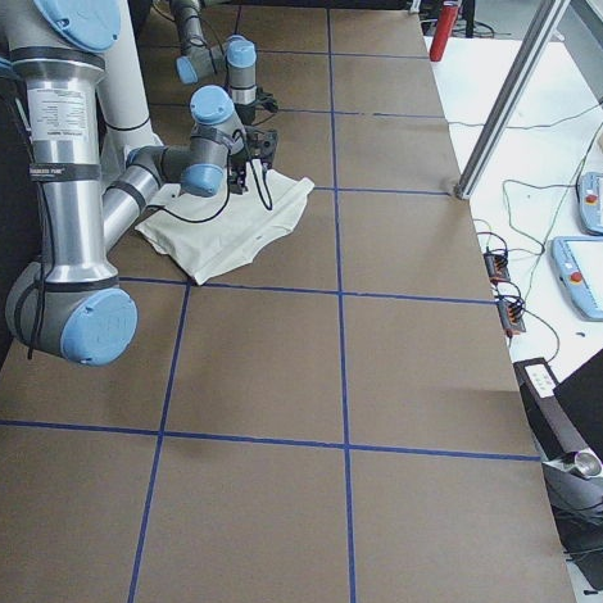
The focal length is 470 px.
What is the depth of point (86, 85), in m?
0.614
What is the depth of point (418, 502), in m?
0.938
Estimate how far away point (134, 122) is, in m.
1.266
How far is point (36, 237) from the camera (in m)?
1.327
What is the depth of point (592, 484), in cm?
101.8
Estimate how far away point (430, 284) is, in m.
1.255
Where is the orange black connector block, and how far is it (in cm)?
(497, 264), 137.4 cm
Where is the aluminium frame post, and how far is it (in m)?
(535, 40), 1.046 m
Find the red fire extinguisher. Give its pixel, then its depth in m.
(445, 21), 1.961 m
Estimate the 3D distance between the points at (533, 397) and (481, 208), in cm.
70.3
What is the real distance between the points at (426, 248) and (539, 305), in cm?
36.2
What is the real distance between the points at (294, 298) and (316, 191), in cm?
40.7
